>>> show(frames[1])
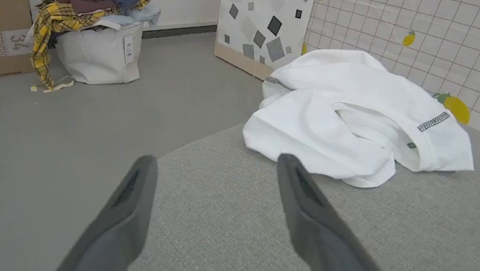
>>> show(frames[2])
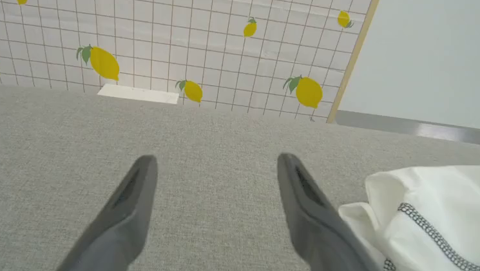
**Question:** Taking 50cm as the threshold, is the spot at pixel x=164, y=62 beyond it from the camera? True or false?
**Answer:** true

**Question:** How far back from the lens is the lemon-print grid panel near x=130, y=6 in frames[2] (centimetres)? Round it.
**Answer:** 80cm

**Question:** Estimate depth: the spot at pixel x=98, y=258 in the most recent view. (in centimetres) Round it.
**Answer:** 7cm

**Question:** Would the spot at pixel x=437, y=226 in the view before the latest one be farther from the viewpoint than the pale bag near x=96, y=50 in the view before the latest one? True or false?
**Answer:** false

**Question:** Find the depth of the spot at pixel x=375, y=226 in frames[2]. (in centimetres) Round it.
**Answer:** 26cm

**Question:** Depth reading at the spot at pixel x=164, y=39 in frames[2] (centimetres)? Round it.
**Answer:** 85cm

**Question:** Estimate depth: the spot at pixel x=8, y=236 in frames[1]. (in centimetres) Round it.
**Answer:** 65cm

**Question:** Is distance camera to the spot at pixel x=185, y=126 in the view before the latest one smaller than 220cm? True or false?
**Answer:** true

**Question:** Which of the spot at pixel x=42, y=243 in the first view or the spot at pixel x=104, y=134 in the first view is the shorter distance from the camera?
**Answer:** the spot at pixel x=42, y=243 in the first view

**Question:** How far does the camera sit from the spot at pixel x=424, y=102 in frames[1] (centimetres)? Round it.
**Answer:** 39cm

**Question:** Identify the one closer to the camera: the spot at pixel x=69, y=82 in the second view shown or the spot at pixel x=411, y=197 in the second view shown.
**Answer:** the spot at pixel x=411, y=197 in the second view shown

